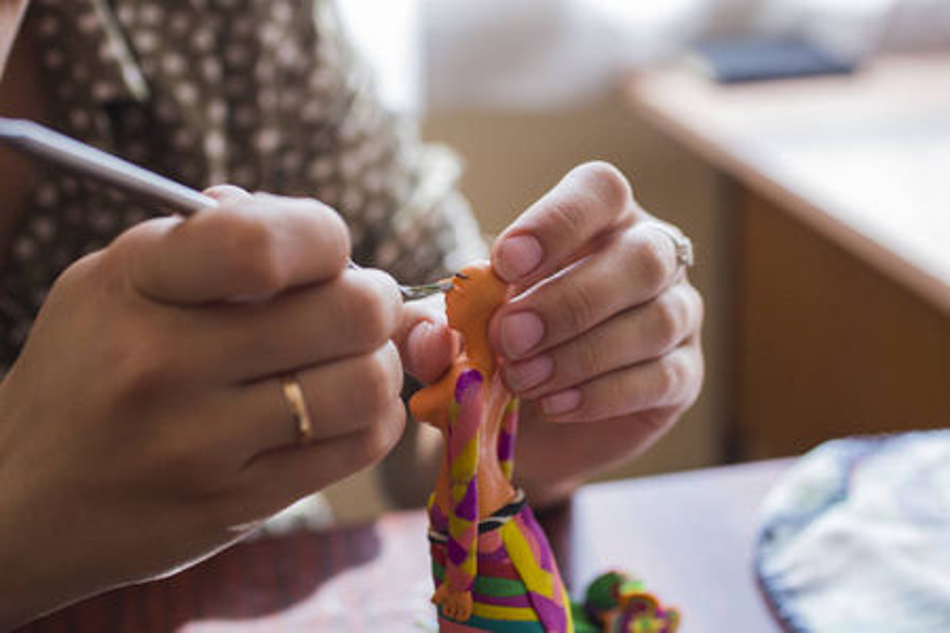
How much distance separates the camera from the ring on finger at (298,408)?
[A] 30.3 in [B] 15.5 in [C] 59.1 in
[B] 15.5 in
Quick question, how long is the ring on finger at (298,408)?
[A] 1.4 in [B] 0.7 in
[B] 0.7 in
